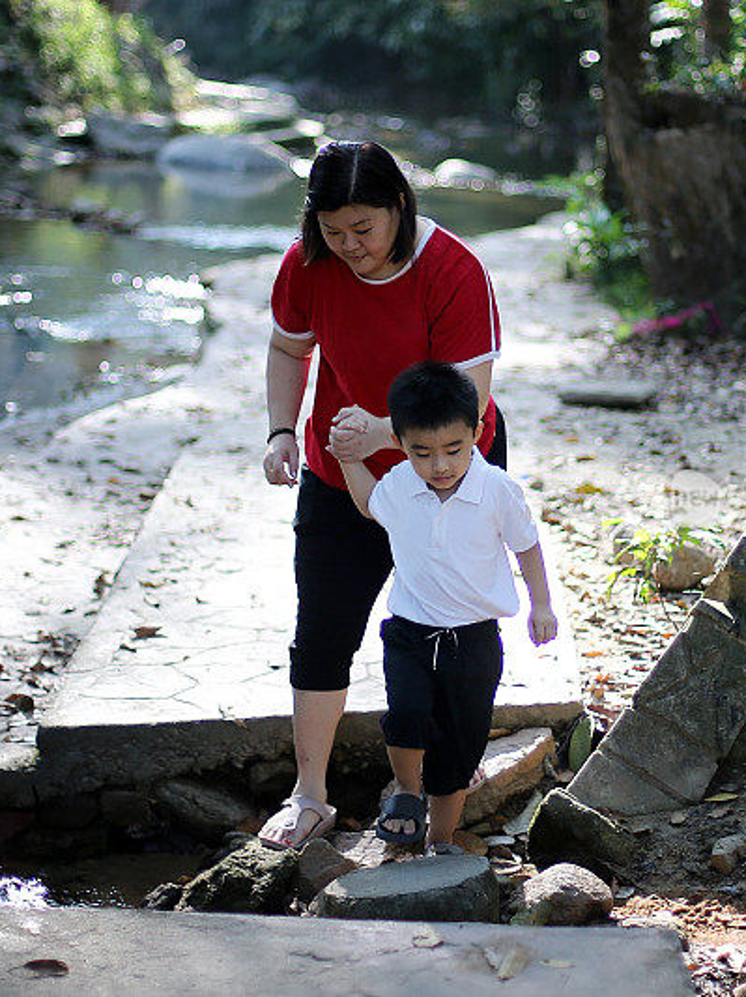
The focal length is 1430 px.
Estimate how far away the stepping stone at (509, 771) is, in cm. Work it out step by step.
Edge pixels: (462, 813), (556, 757)
Physical size: about 29.1 cm
Size in the image = sqrt((556 - 462)^2 + (813 - 757)^2) = 109 px
Depth = focal length * physical size / size in the image = 1430 * 29.1 / 109 = 381.8 cm
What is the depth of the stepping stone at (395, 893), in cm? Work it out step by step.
Edge pixels: (315, 898), (500, 898)
Physical size: about 39.0 cm
Size in the image = 500 - 315 = 185 px
Depth = focal length * physical size / size in the image = 1430 * 39.0 / 185 = 301.5 cm
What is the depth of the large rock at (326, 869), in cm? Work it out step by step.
Edge pixels: (297, 897), (351, 858)
Physical size: about 15.7 cm
Size in the image = sqrt((351 - 297)^2 + (897 - 858)^2) = 67 px
Depth = focal length * physical size / size in the image = 1430 * 15.7 / 67 = 335.1 cm
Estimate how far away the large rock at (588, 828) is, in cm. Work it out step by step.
Edge pixels: (526, 841), (637, 841)
Physical size: about 26.3 cm
Size in the image = 637 - 526 = 111 px
Depth = focal length * physical size / size in the image = 1430 * 26.3 / 111 = 338.8 cm
